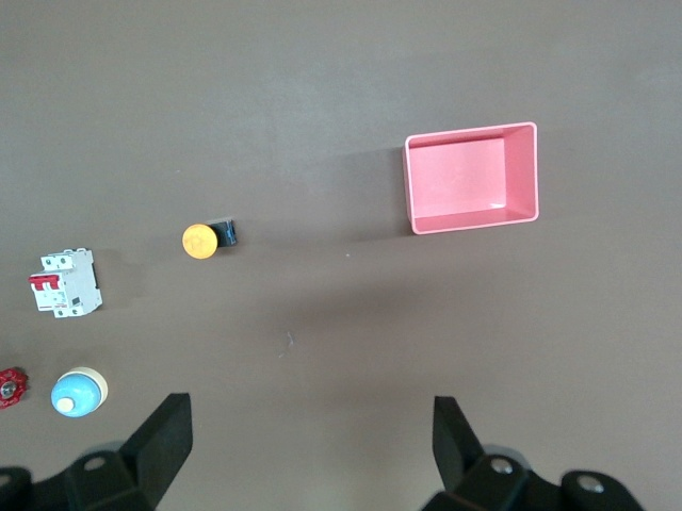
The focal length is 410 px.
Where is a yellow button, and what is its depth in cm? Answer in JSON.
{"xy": [199, 240], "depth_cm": 45.2}
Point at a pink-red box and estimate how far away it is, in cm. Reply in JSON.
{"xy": [470, 178], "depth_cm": 52.2}
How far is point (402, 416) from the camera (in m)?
0.589
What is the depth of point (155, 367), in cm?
56.4
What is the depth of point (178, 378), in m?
0.568
